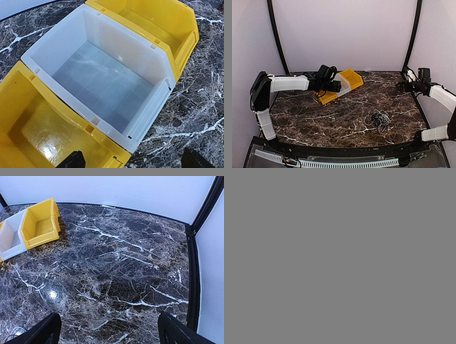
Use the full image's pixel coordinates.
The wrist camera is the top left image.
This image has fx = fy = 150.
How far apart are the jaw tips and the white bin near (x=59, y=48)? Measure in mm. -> 182
